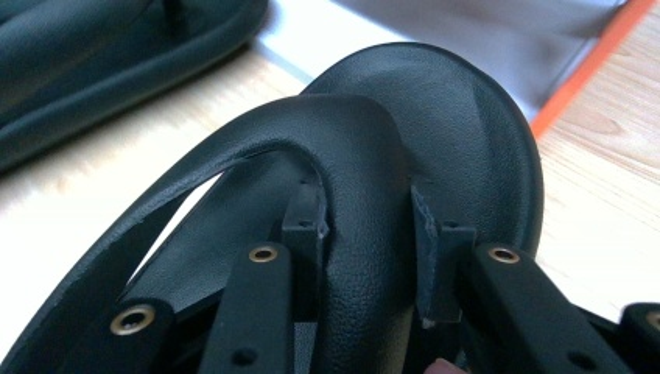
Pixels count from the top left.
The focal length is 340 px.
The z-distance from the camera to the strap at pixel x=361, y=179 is 9.1 centimeters.
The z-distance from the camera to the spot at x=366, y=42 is 20.8 centimeters.
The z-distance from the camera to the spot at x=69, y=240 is 16.0 centimeters.
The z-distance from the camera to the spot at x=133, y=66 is 17.7 centimeters.
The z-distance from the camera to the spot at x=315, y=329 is 7.9 centimeters.
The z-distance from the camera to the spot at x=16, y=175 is 17.6 centimeters.
